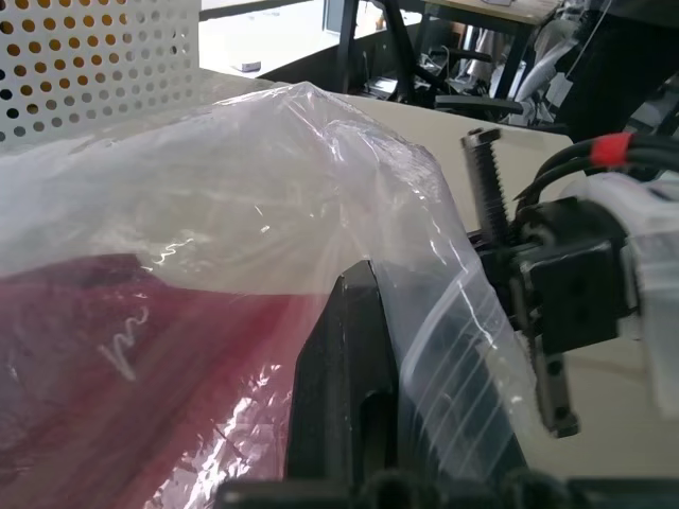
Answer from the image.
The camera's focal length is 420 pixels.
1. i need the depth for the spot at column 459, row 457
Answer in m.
0.065 m
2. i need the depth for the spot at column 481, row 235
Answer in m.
0.137 m
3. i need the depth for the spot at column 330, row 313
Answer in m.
0.076 m
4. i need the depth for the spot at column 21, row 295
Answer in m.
0.159 m
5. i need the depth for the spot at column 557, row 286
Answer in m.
0.124 m
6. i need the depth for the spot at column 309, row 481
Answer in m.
0.049 m
